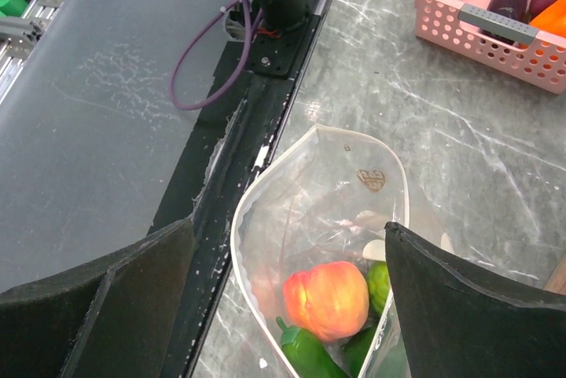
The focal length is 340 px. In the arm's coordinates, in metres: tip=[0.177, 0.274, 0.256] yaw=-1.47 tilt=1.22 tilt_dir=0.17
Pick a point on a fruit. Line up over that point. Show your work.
Fruit: pixel (327, 299)
Going straight down, the gripper lands at: (329, 271)
Error right in the image ≈ -0.002 m
Error up in the image ≈ -0.024 m
Image right, in the arm's axes = (cos(yaw), sin(yaw)) = (cos(-1.47), sin(-1.47)) = (0.101, -0.995)
Image up, in the arm's axes = (-sin(yaw), cos(yaw)) = (0.995, 0.101)
Move = error right · image right + error up · image up = -0.002 · (0.101, -0.995) + (-0.024) · (0.995, 0.101) = (-0.024, 0.000) m
Goal = tip + move = (0.177, 0.274) + (-0.024, 0.000) = (0.153, 0.274) m
Distance to move = √((-0.024)² + 0.000²) = 0.024 m
Lined up to begin with (within 0.02 m)? 0.024 ≥ 0.02, so no
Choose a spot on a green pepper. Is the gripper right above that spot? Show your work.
Green pepper: pixel (306, 354)
Going straight down, the gripper lands at: (329, 271)
Error right in the image ≈ -0.021 m
Error up in the image ≈ -0.067 m
Image right, in the arm's axes = (cos(yaw), sin(yaw)) = (cos(-1.47), sin(-1.47)) = (0.101, -0.995)
Image up, in the arm's axes = (-sin(yaw), cos(yaw)) = (0.995, 0.101)
Move = error right · image right + error up · image up = -0.021 · (0.101, -0.995) + (-0.067) · (0.995, 0.101) = (-0.069, 0.014) m
Goal = tip + move = (0.177, 0.274) + (-0.069, 0.014) = (0.108, 0.288) m
Distance to move = √((-0.069)² + 0.014²) = 0.070 m
Lined up (within 0.02 m)? 0.070 ≥ 0.02, so no
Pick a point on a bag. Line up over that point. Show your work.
Bag: pixel (321, 197)
Going straight down, the gripper lands at: (329, 271)
Error right in the image ≈ -0.016 m
Error up in the image ≈ 0.097 m
Image right, in the arm's axes = (cos(yaw), sin(yaw)) = (cos(-1.47), sin(-1.47)) = (0.101, -0.995)
Image up, in the arm's axes = (-sin(yaw), cos(yaw)) = (0.995, 0.101)
Move = error right · image right + error up · image up = -0.016 · (0.101, -0.995) + 0.097 · (0.995, 0.101) = (0.095, 0.026) m
Goal = tip + move = (0.177, 0.274) + (0.095, 0.026) = (0.272, 0.300) m
Distance to move = √(0.095² + 0.026²) = 0.098 m
Lined up to begin with (within 0.02 m)? 0.098 ≥ 0.02, so no
